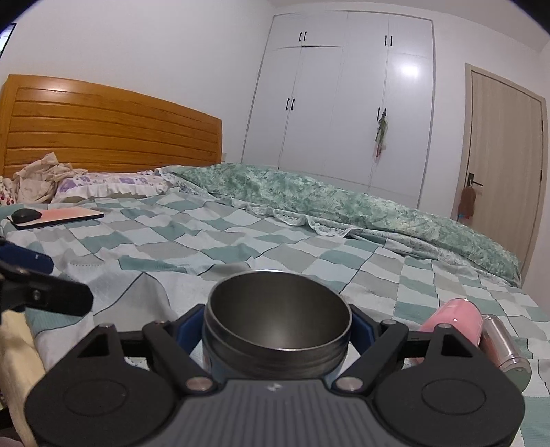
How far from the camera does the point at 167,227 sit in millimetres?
628

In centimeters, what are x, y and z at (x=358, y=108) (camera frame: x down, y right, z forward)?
(-121.4, 72.6, 190.6)

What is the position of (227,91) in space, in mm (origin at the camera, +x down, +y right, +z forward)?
(-1437, -440, 2002)

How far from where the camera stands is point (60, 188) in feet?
2.226

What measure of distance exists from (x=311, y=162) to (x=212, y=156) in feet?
2.858

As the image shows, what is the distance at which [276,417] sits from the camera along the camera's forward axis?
0.048 meters

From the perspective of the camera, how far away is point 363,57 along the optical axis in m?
1.767

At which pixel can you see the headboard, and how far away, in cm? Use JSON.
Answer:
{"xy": [103, 127], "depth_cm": 108.3}

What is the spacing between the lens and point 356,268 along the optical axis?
0.566 m

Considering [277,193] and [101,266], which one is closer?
[101,266]

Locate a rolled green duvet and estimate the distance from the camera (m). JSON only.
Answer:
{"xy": [344, 203], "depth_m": 1.027}

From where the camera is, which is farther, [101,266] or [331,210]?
[331,210]

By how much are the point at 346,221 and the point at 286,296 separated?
0.851 meters

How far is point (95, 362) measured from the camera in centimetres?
5.5

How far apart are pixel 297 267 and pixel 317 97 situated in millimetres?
2117

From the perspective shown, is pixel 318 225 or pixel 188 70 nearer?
pixel 318 225

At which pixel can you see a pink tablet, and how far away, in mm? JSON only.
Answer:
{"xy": [58, 217], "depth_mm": 511}

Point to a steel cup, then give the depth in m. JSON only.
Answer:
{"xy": [278, 323], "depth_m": 0.147}

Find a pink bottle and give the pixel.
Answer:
[457,325]

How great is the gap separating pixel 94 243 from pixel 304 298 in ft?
1.582

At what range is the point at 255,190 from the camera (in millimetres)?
1157

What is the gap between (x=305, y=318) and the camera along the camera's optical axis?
5.58 inches
